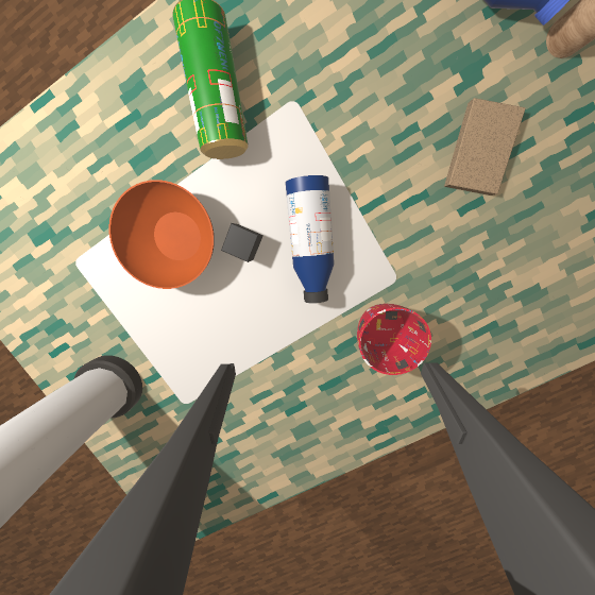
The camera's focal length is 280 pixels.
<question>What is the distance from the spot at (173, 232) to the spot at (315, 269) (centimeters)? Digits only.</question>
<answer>19.2</answer>
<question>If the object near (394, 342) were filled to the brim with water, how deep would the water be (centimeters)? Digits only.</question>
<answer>5.8</answer>
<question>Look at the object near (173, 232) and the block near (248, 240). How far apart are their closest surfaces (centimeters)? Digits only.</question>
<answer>0.9</answer>
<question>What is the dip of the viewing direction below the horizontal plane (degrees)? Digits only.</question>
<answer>78</answer>
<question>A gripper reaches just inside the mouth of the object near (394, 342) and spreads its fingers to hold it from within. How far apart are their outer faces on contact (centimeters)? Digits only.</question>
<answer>7.5</answer>
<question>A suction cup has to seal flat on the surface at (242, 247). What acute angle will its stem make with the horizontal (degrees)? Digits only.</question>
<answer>90</answer>
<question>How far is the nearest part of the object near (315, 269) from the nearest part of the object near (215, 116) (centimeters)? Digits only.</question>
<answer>5.7</answer>
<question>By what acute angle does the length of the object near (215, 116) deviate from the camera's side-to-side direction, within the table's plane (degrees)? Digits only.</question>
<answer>81</answer>
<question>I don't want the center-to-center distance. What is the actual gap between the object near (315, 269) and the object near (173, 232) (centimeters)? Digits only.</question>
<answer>8.7</answer>
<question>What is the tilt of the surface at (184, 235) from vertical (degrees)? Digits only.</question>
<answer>90</answer>
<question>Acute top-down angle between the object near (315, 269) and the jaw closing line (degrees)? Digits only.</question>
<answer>85</answer>
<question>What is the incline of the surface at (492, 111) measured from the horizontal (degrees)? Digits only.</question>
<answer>0</answer>
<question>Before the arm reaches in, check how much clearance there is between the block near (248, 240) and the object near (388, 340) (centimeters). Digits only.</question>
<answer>15.1</answer>
